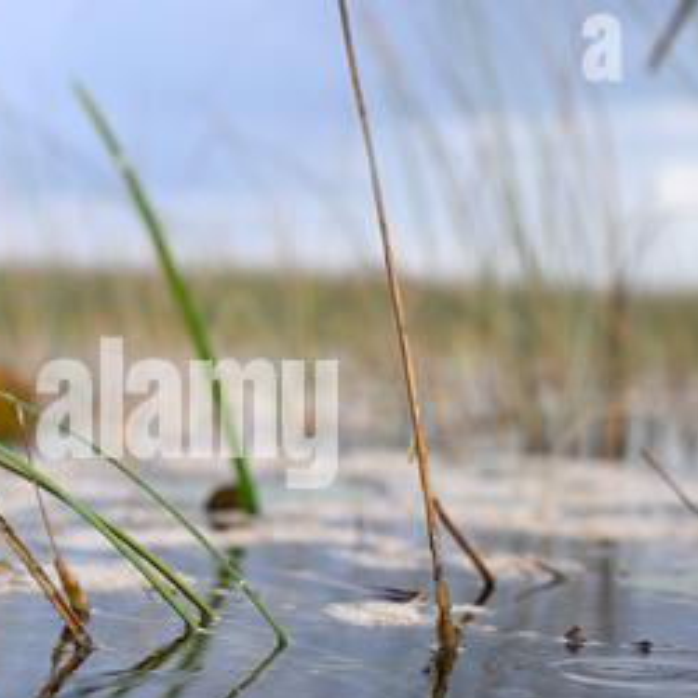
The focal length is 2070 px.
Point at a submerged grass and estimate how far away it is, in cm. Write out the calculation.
Pixel: (180, 297)
Edges: (79, 85), (258, 509)
Apparent size = √((258 − 79)² + (509 − 85)²) = 460 px
Physical size ≈ 24.9 cm
Depth = focal length × physical size ÷ apparent size = 2070 × 24.9 ÷ 460 = 112.0 cm
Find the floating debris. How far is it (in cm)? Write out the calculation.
Pixel: (378, 612)
Edges: (325, 610), (425, 615)
Apparent size = √((425 − 325)² + (615 − 610)²) = 100 px
Physical size ≈ 4.8 cm
Depth = focal length × physical size ÷ apparent size = 2070 × 4.8 ÷ 100 = 99.4 cm
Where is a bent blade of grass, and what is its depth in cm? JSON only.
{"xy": [68, 431], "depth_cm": 86.3}
